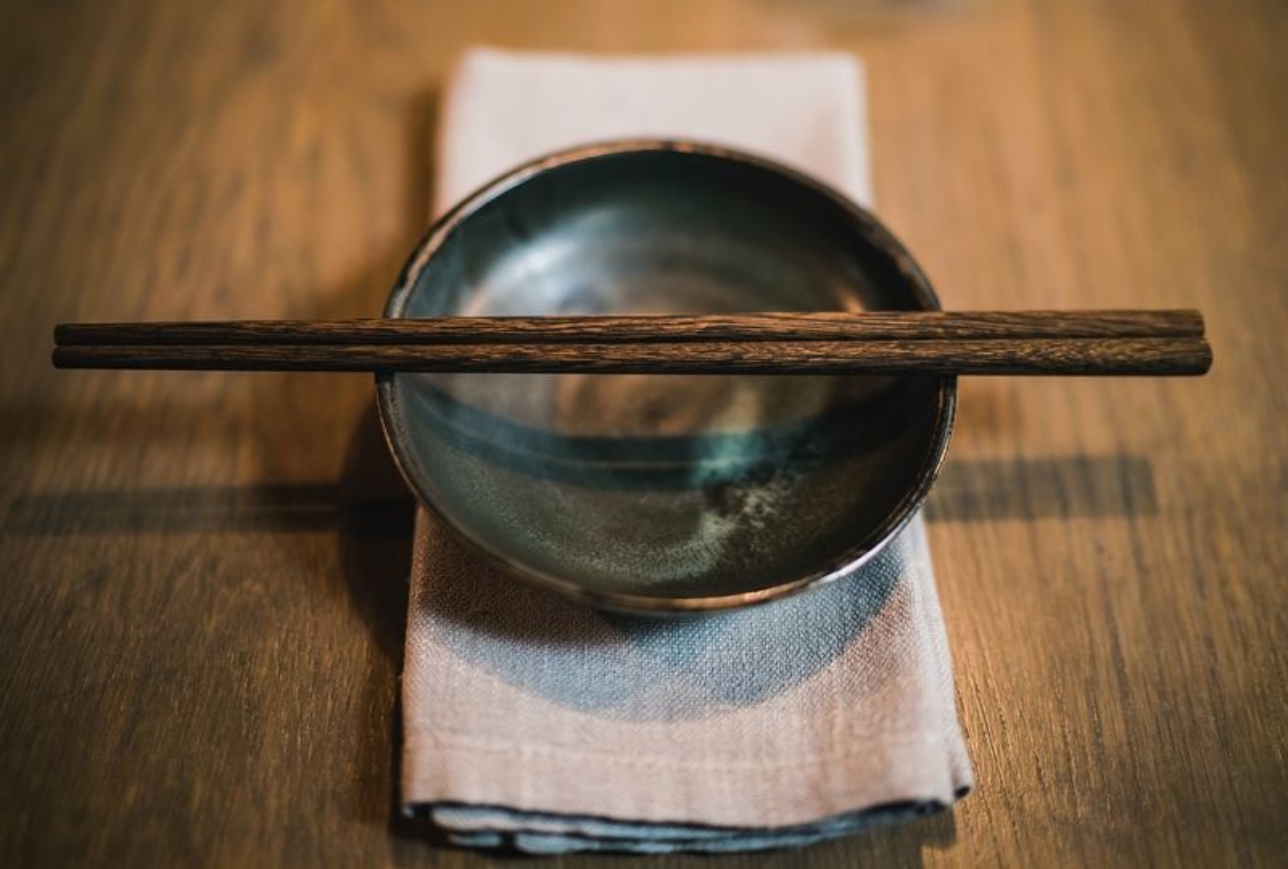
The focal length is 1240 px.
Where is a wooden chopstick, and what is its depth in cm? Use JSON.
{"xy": [665, 353], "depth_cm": 24.9}
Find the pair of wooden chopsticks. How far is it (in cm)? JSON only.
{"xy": [657, 343], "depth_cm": 25.1}
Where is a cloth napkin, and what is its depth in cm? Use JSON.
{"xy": [699, 681], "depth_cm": 24.7}
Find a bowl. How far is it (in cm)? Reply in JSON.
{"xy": [662, 435], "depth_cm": 27.5}
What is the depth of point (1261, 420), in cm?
29.8
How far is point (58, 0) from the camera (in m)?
0.366
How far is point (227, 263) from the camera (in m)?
0.316
